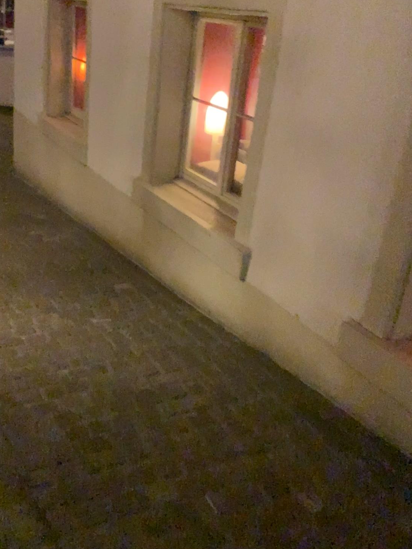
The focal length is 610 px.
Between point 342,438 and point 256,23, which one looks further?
point 256,23

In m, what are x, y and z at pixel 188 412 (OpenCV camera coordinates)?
(-0.07, 0.53, 2.32)

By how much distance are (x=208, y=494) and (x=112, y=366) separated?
92 cm

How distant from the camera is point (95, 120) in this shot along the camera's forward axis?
4.46 metres

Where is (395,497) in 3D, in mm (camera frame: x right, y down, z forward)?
(585, 688, 1902)

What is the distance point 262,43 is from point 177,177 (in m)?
1.28

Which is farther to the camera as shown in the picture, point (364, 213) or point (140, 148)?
point (140, 148)

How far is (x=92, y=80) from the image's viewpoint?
443 cm

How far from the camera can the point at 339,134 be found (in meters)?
2.27

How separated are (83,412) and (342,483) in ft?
3.17

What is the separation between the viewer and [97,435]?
7.04 feet

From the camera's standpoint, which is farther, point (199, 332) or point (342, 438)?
point (199, 332)

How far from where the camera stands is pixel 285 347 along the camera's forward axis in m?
2.68

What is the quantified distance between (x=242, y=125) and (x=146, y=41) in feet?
2.87

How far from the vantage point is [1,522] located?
1707mm

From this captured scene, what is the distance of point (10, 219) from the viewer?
4832 mm

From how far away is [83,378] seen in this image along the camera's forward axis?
8.31ft

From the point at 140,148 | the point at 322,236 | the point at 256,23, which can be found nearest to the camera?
the point at 322,236

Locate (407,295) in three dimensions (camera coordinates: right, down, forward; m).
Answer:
(0.70, 0.07, 2.14)

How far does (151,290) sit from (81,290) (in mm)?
412

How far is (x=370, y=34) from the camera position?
2083mm

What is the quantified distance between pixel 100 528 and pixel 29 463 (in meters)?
0.40

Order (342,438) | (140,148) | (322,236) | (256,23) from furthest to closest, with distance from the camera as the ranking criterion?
(140,148)
(256,23)
(322,236)
(342,438)
